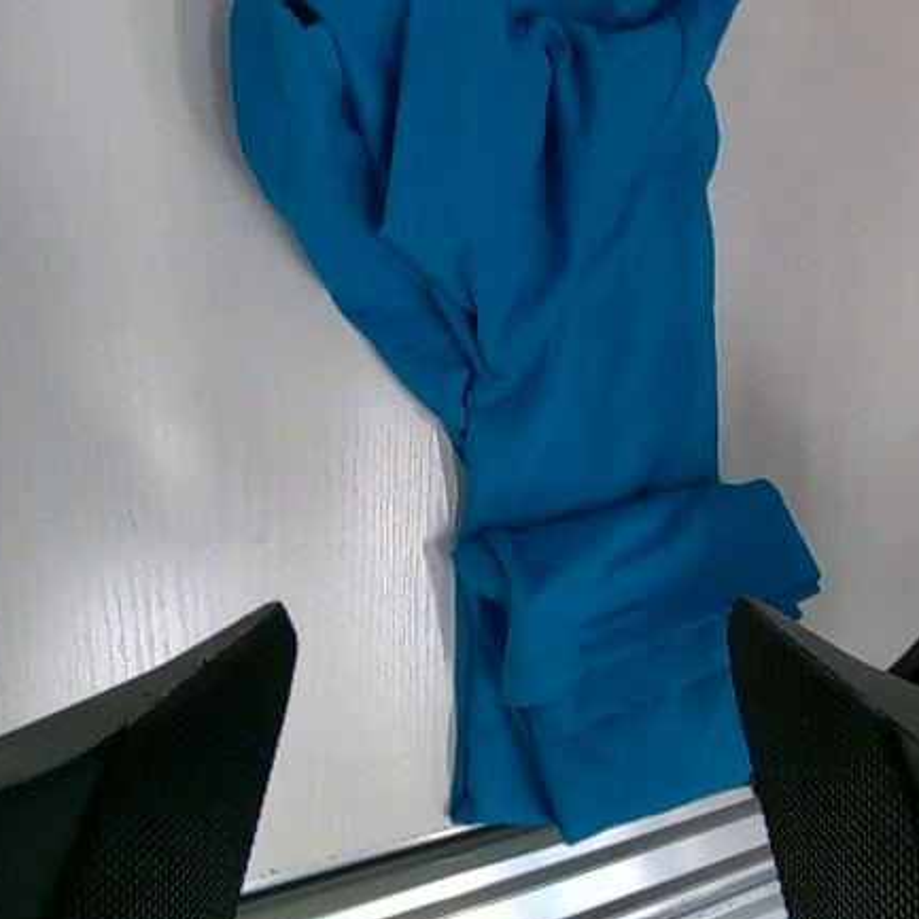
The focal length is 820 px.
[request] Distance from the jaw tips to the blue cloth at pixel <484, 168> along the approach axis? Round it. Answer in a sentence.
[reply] Measured along the approach axis, the fingertips are short of the blue cloth at pixel <484, 168> by 0.19 m.
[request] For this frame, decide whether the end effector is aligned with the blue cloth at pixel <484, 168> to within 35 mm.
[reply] Yep
